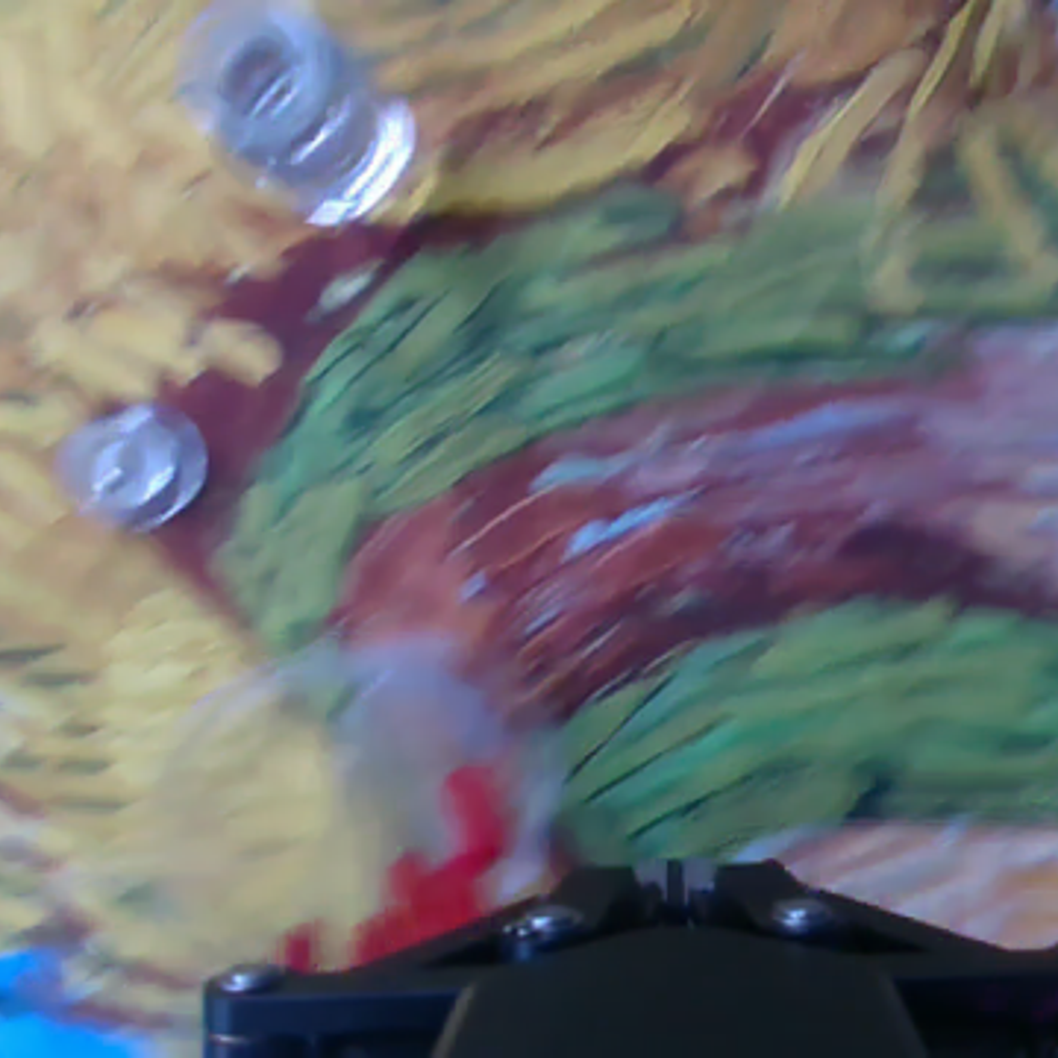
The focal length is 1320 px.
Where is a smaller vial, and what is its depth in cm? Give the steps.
Position in the image: (133, 459)
Endpoints: (77, 499), (201, 437)
Size in pixels = √((201 - 77)² + (499 - 437)²) = 139 px
Physical size ≈ 4.2 cm
Depth = focal length · physical size / size in pixels = 1320 · 4.2 / 139 = 39.9 cm
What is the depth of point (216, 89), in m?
0.343
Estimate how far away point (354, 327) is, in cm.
40.8
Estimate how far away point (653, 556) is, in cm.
40.7
